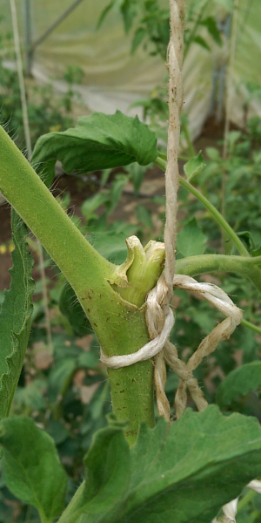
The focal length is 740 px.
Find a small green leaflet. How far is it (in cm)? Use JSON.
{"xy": [96, 146], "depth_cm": 28.7}
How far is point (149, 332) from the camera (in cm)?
23.9
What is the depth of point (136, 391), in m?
0.24
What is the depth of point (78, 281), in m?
0.23
